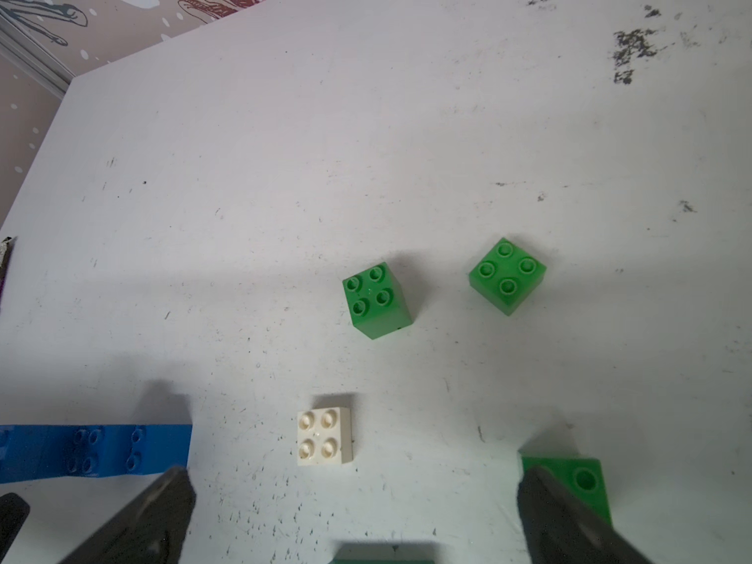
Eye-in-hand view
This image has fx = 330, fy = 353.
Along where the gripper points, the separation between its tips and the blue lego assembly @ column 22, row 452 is 8 cm.
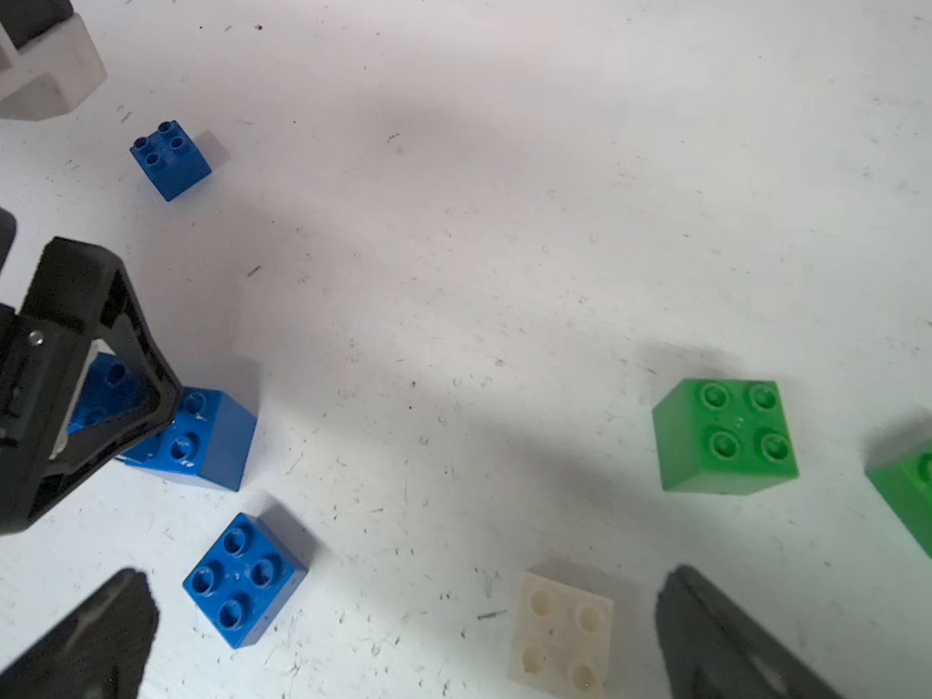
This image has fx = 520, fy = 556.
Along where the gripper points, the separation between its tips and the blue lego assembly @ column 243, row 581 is 7 cm.
